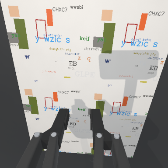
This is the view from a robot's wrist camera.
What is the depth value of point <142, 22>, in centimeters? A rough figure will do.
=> Somewhere near 14 cm.
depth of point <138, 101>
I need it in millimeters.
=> It's about 187 mm away.
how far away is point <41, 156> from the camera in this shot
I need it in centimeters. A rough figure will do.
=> Depth: 26 cm.
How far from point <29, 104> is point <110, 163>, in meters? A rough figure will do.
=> My estimate is 0.21 m.
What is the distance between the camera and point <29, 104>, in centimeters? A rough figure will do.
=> I'd say 20 cm.
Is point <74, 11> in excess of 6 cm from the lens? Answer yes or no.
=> yes
